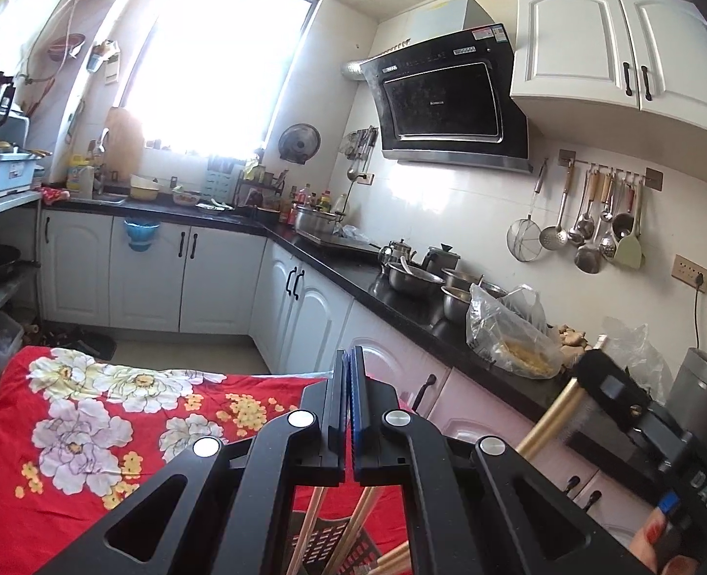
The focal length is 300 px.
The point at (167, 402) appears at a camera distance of 38.5cm.
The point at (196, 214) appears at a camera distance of 135.4cm.
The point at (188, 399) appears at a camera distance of 41.2cm.
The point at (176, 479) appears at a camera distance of 5.2cm.
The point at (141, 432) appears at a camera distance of 31.1cm.
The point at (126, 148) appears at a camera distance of 132.5cm.
